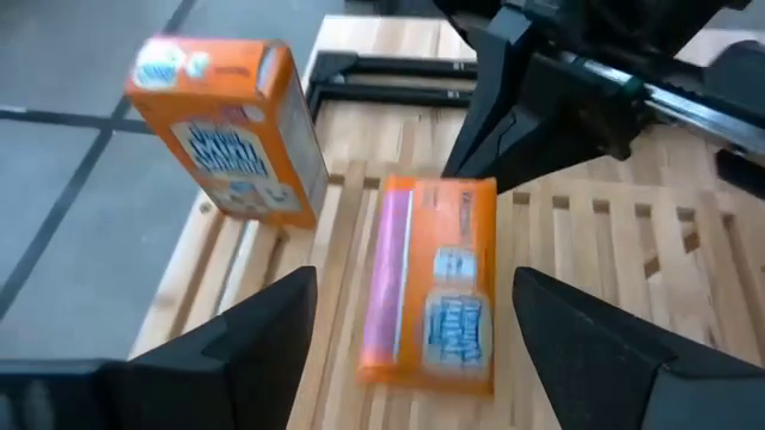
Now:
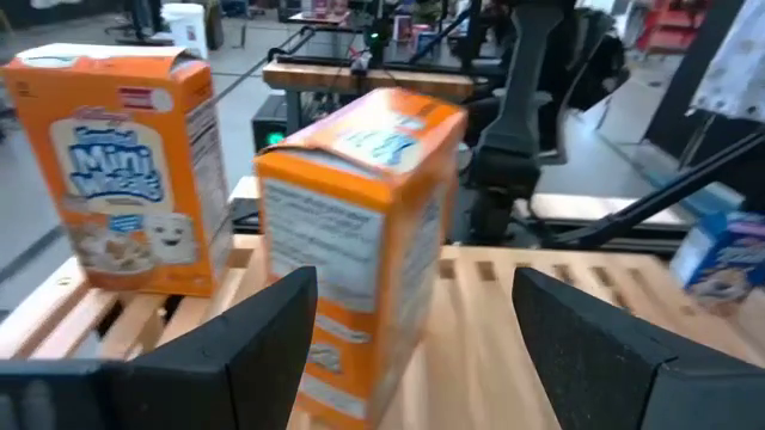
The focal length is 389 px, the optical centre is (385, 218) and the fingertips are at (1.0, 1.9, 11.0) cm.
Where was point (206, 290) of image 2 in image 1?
[310, 225]
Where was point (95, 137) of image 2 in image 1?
[206, 135]
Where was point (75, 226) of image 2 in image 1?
[206, 185]
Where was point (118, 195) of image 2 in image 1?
[233, 171]
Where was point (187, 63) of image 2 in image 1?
[267, 62]
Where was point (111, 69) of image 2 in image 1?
[208, 89]
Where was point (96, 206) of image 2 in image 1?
[218, 176]
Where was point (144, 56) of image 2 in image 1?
[231, 70]
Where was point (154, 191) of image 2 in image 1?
[260, 170]
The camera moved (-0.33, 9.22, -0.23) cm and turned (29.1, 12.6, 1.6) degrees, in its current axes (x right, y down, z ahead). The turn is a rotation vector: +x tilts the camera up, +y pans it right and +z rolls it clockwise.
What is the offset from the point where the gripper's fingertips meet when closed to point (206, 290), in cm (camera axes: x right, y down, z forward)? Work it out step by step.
Same point in image 1: (310, 225)
Lens distortion: small
Corrected for the turn = (310, 225) rotated by (-29.1, -12.6, -1.6) degrees = (196, 459)
Disparity in y = 459 − 290 = 169 px
Pixels from centre = 459 − 218 = 241 px
Depth = (focal length × move down − pixels from centre × move ahead) / disparity = (389 × 9.22 − 241 × (-0.23)) / 169 = (3586.58 − (-55.43)) / 169 = 3642.01 / 169 = 21.6 cm
Right of the camera = (x − centre x) × depth / focal length = (206 − 385) × 21.6 / 389 = -9.9 cm
Down from the camera = (y − centre y) × depth / focal length = (290 − 218) × 21.6 / 389 = 4.0 cm
From the fingertips = (right, down, depth) − fingertips = (-9.9, 4.0, 21.6) − (1.0, 1.9, 11.0) = (-10.9, 2.1, 10.6) cm
Is that point where the fingertips would close? no
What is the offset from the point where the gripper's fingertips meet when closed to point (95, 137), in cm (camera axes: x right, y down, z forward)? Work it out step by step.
Same point in image 1: (206, 135)
Lens distortion: small
Corrected for the turn = (206, 135) rotated by (-29.1, -12.6, -1.6) degrees = (80, 348)
Disparity in y = 348 − 137 = 211 px
Pixels from centre = 348 − 218 = 130 px
Depth = (focal length × move down − pixels from centre × move ahead) / disparity = (389 × 9.22 − 130 × (-0.23)) / 211 = (3586.58 − (-29.9)) / 211 = 3616.48 / 211 = 17.1 cm
Right of the camera ≈ -12.9 cm
Down from the camera ≈ -3.6 cm
From the fingertips = (right, down, depth) − fingertips = (-12.9, -3.6, 17.1) − (1.0, 1.9, 11.0) = (-13.9, -5.5, 6.1) cm
Is that point where the fingertips would close? no
